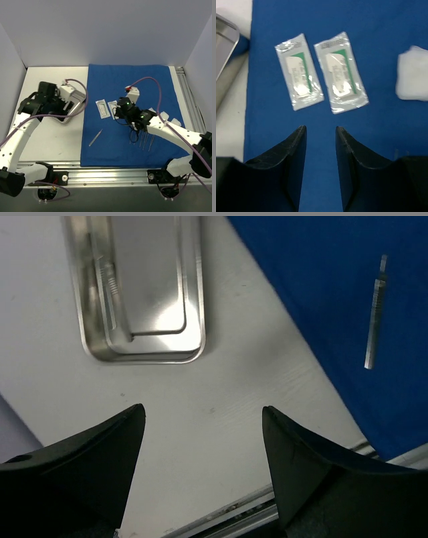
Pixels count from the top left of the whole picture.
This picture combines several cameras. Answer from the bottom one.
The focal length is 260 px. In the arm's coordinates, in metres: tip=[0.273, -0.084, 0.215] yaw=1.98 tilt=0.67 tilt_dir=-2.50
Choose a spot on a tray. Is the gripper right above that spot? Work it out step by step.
Tray: at (143, 353)
Where the gripper would land: (239, 357)
Offset right in the picture ≈ -0.134 m
Offset up in the picture ≈ 0.000 m
Picture right, in the arm's axes = (cos(yaw), sin(yaw)) = (cos(1.98), sin(1.98)) = (-0.398, 0.917)
Picture up, in the arm's axes = (-sin(yaw), cos(yaw)) = (-0.917, -0.398)
Move = offset right * picture right + offset up * picture up = -0.134 * (-0.398, 0.917) + 0.000 * (-0.917, -0.398) = (0.053, -0.123) m
New position = tip + move = (0.273, -0.084) + (0.053, -0.123) = (0.326, -0.207) m
Length of the move = sqrt(0.053^2 + (-0.123)^2) = 0.134 m
Lined up (within 0.02 m)? 0.134 >= 0.02, so no
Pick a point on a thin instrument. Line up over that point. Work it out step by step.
Thin instrument: at (107, 275)
Where the gripper would land: (239, 357)
Offset right in the picture ≈ -0.180 m
Offset up in the picture ≈ 0.104 m
Picture right, in the arm's axes = (cos(yaw), sin(yaw)) = (cos(1.98), sin(1.98)) = (-0.398, 0.917)
Picture up, in the arm's axes = (-sin(yaw), cos(yaw)) = (-0.917, -0.398)
Move = offset right * picture right + offset up * picture up = -0.180 * (-0.398, 0.917) + 0.104 * (-0.917, -0.398) = (-0.024, -0.206) m
New position = tip + move = (0.273, -0.084) + (-0.024, -0.206) = (0.249, -0.290) m
Length of the move = sqrt((-0.024)^2 + (-0.206)^2) = 0.207 m
Lined up before the move (within 0.02 m)? 0.207 >= 0.02, so no
